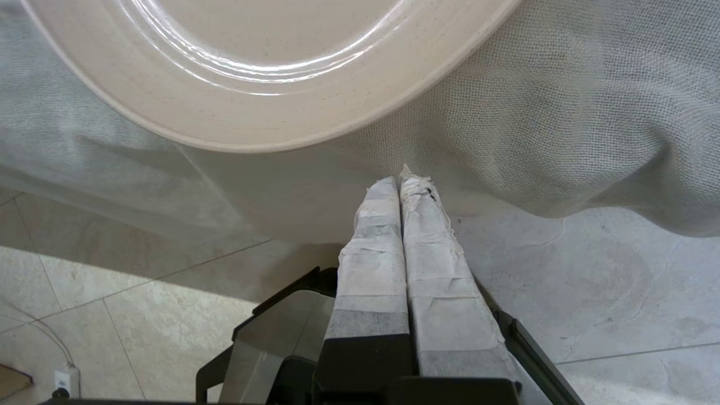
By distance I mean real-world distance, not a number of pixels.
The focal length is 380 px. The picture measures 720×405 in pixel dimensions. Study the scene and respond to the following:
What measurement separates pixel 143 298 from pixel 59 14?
2.984 feet

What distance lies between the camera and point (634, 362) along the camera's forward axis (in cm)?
53.2

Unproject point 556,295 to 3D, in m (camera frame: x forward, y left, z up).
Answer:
(0.557, -0.296, -0.141)

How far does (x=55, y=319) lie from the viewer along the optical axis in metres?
1.061

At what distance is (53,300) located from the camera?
1.044 metres

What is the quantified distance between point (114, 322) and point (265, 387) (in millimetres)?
712

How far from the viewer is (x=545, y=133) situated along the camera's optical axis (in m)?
0.122

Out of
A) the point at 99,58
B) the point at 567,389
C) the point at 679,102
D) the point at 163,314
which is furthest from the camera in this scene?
the point at 163,314

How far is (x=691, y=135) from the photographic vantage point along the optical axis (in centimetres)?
10.2

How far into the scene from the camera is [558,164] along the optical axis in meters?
0.124

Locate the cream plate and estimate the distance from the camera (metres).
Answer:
[266,69], 0.157 metres

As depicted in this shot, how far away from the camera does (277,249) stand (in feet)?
2.410

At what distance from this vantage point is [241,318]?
2.631 ft

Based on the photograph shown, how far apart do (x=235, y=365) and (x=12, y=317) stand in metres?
1.102

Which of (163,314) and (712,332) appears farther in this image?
(163,314)

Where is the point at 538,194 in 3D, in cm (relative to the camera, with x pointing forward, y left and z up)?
(14.0, -6.7, 0.3)

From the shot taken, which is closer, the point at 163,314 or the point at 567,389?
the point at 567,389

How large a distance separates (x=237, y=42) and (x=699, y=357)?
26.71 inches
